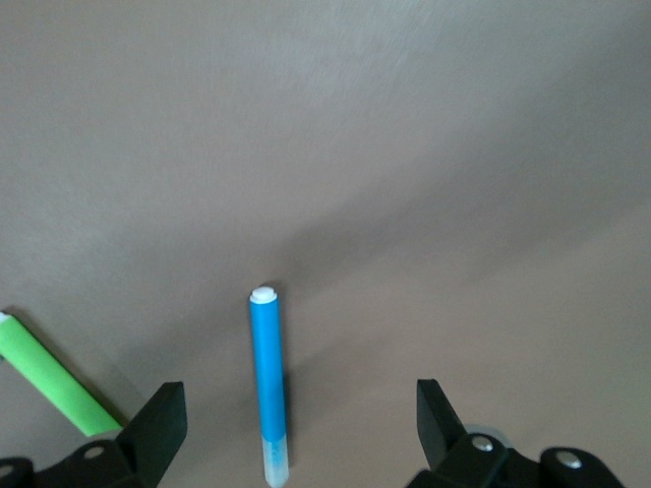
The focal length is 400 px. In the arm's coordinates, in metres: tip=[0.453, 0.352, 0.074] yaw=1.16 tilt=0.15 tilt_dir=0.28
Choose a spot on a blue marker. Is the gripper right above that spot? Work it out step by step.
Blue marker: pixel (265, 314)
Where the gripper would land: (296, 315)
Error right in the picture ≈ -0.018 m
Error up in the picture ≈ 0.007 m
Picture right, in the arm's axes = (cos(yaw), sin(yaw)) = (cos(1.16), sin(1.16)) = (0.399, 0.917)
Picture up, in the arm's axes = (-sin(yaw), cos(yaw)) = (-0.917, 0.399)
Move = error right · picture right + error up · picture up = -0.018 · (0.399, 0.917) + 0.007 · (-0.917, 0.399) = (-0.014, -0.014) m
New position = tip + move = (0.453, 0.352) + (-0.014, -0.014) = (0.439, 0.338) m
Distance to move = √((-0.014)² + (-0.014)²) = 0.01980 m
Lined up (within 0.02 m)? 0.01980 < 0.02, so yes
